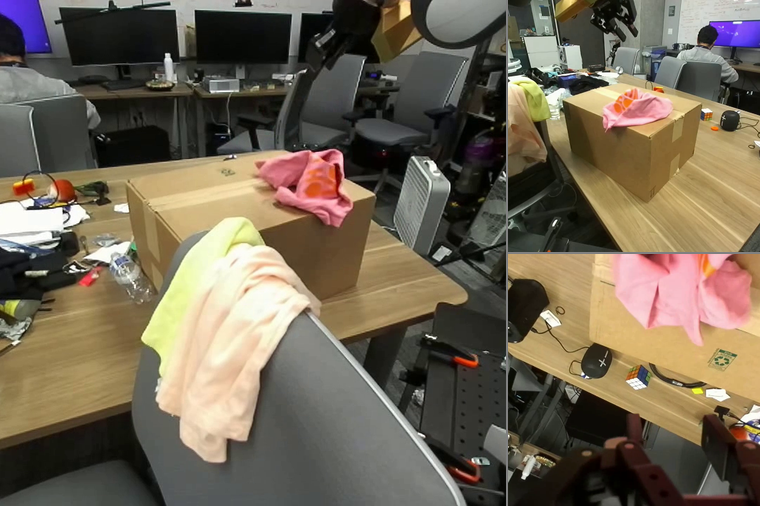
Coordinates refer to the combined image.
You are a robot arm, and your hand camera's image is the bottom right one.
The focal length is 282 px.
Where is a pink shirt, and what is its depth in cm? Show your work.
Position in the image: (678, 296)
Edges: (619, 299), (750, 299)
Size in the image = 750 - 619 = 131 px
True size: about 16.5 cm
Distance = focal length * true size / size in the image = 282 * 16.5 / 131 = 35.5 cm
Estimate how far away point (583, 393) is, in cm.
269.5
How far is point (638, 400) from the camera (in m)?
1.206
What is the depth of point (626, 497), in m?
0.111
